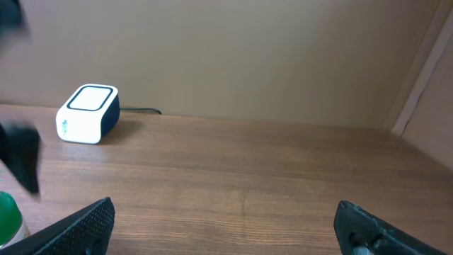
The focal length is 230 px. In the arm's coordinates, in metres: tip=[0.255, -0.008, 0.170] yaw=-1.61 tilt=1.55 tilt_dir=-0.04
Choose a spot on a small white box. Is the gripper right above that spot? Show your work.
Small white box: pixel (87, 112)
Spot straight below the gripper: below the picture
Gap right in the picture ≈ -0.262 m
Gap up in the picture ≈ 0.343 m
Picture right, in the arm's axes = (cos(yaw), sin(yaw)) = (cos(-1.61), sin(-1.61)) = (-0.039, -0.999)
Picture up, in the arm's axes = (-sin(yaw), cos(yaw)) = (0.999, -0.039)
Move = gap right × picture right + gap up × picture up = -0.262 × (-0.039, -0.999) + 0.343 × (0.999, -0.039) = (0.353, 0.248) m
Target = tip + move = (0.255, -0.008) + (0.353, 0.248) = (0.608, 0.240) m
Length of the move = √(0.353² + 0.248²) = 0.431 m
Lined up (within 0.02 m)? 0.431 ≥ 0.02, so no
